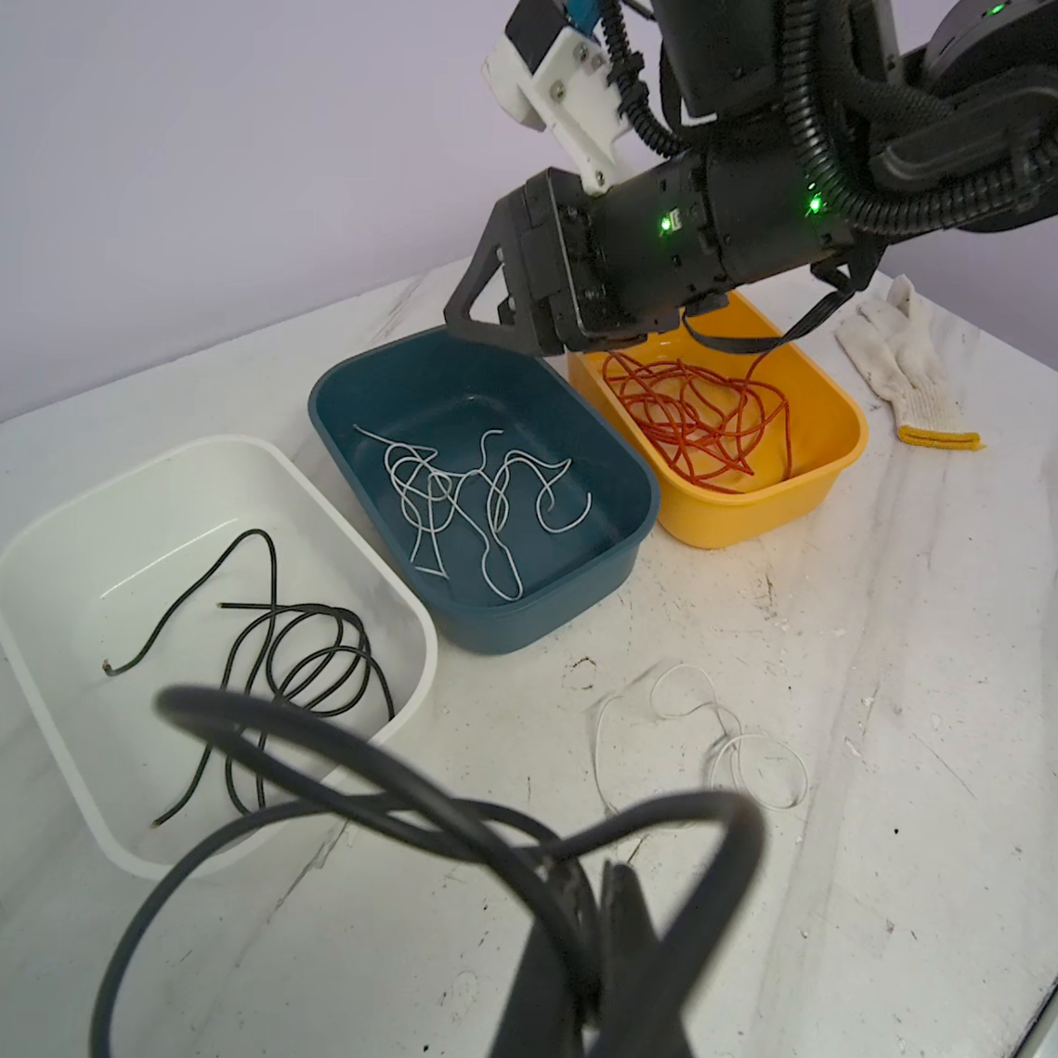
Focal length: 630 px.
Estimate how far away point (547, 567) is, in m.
0.43
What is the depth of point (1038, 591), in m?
0.45
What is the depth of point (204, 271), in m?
0.55
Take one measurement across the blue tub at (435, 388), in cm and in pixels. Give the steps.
Actual size ≈ 16.8 cm
Opposite edges: (384, 536), (589, 406)
Size in the image = √((589 − 384)² + (536 − 406)²) = 243 px
